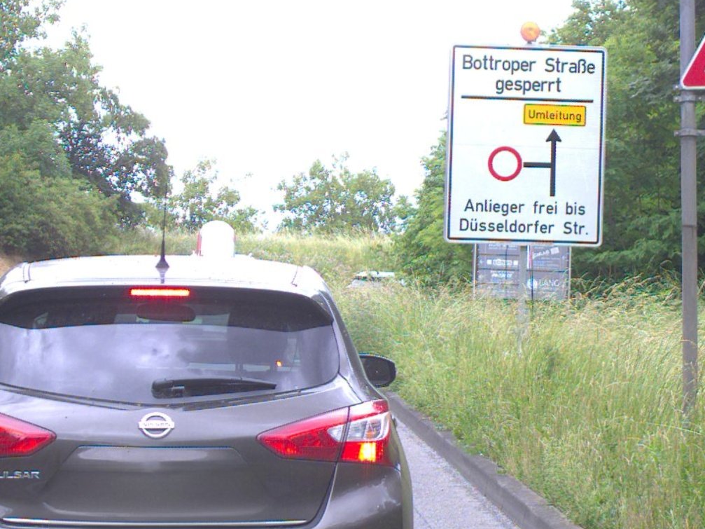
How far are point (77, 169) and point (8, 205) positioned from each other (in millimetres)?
3917

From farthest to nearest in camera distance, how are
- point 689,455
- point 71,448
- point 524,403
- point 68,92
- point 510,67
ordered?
point 68,92 → point 510,67 → point 524,403 → point 689,455 → point 71,448

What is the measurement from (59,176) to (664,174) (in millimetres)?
40192

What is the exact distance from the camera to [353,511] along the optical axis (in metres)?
7.84

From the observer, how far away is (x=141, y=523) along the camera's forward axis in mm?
7722

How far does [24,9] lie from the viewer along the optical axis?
79838 millimetres

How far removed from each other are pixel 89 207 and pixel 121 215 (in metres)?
2.38

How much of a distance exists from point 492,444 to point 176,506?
1019cm

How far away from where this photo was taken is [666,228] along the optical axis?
35.6m

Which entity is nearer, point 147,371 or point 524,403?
point 147,371

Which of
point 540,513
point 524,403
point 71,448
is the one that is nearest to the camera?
point 71,448

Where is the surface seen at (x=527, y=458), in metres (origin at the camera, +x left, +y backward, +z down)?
(-1.16, -15.84, 1.27)

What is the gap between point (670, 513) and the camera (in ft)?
34.9

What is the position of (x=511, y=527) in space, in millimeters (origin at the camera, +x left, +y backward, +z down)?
(-923, -13913, 1518)

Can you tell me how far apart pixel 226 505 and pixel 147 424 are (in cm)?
37

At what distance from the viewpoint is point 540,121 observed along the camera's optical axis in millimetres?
24214

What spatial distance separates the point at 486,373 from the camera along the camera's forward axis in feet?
66.3

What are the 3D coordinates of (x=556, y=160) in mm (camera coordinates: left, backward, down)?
(-2061, -24219, -1043)

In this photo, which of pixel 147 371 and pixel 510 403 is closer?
pixel 147 371

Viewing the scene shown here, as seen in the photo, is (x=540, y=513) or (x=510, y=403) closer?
(x=540, y=513)

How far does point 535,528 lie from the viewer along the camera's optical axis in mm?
13814

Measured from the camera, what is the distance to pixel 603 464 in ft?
42.9

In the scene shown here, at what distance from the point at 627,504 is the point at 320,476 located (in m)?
4.36
